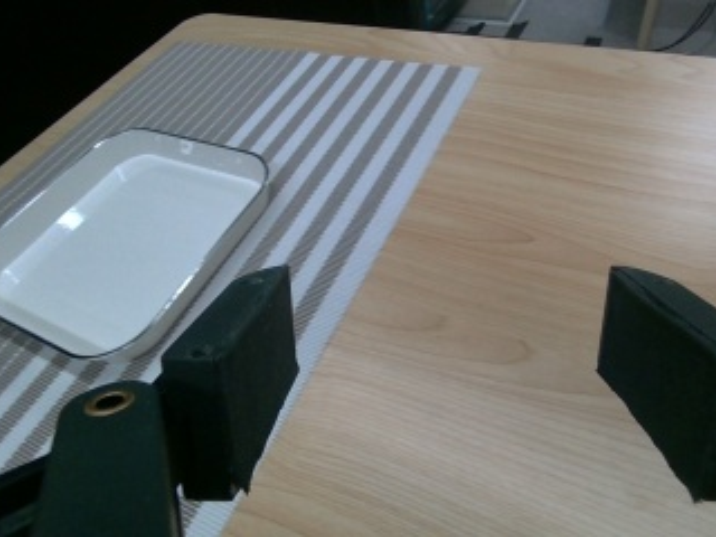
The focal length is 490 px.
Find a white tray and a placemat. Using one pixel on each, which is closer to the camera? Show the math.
White tray: pixel (95, 267), depth ≈ 28.9 cm
Placemat: pixel (345, 117), depth ≈ 34.0 cm
Compare the depths: 28.9 < 34.0
Closer to the camera: white tray
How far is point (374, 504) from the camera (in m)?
0.188
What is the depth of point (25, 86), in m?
0.466
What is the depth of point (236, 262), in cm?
27.4
